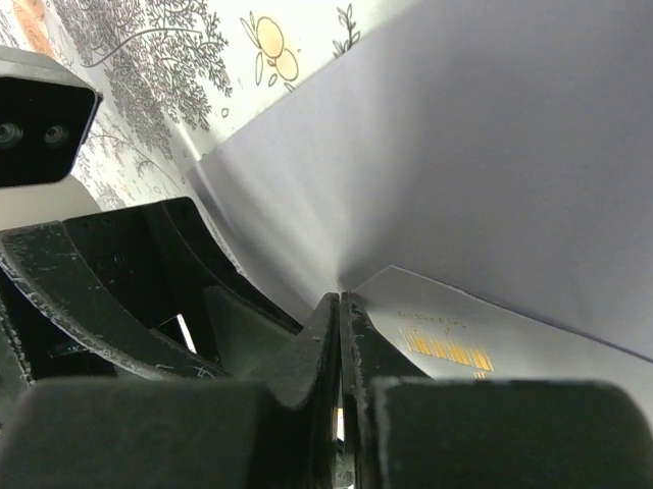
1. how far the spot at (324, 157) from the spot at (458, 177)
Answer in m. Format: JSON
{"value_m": 0.042}
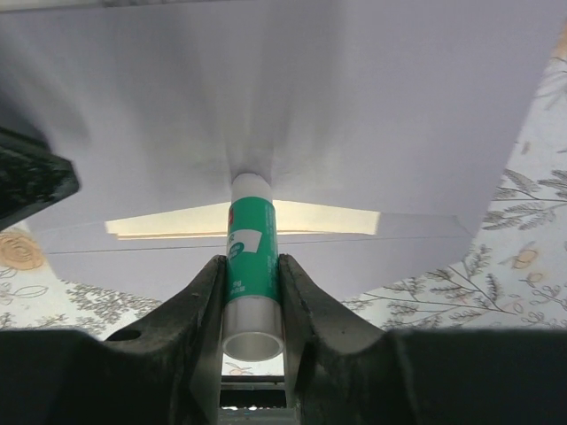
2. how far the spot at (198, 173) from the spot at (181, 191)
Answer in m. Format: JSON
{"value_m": 0.013}
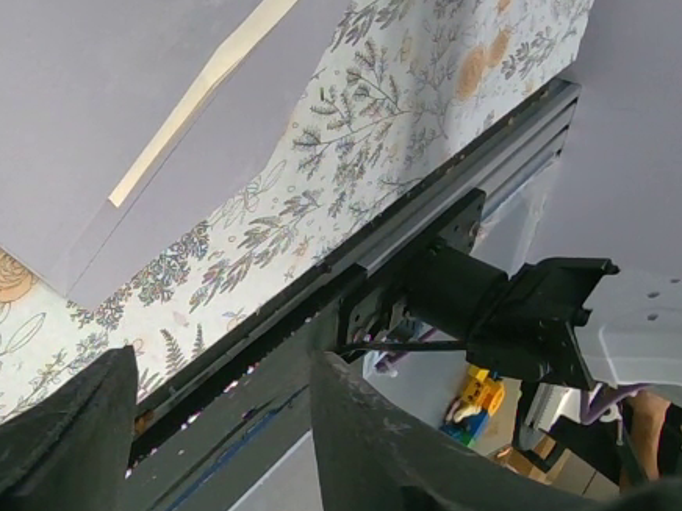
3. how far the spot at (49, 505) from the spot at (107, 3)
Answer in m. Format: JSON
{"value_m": 0.195}
